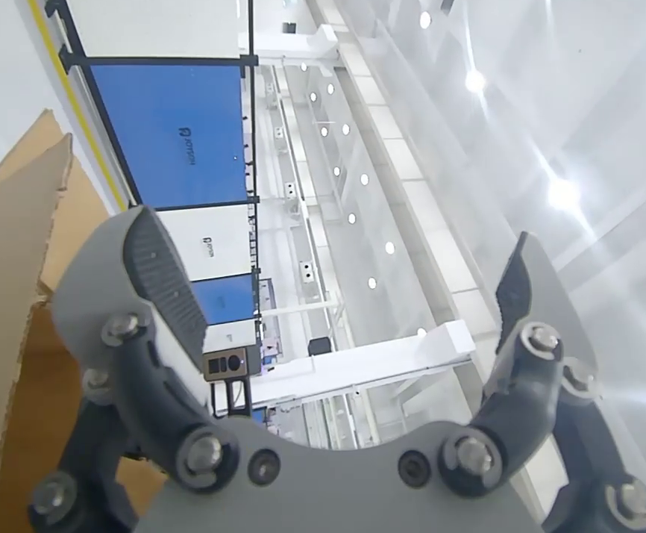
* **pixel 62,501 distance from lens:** 7 cm
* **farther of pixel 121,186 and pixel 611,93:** Pixel 611,93
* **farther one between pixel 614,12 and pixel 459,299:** Pixel 459,299
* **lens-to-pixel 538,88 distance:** 410 cm
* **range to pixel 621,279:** 385 cm
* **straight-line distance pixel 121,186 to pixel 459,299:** 467 cm
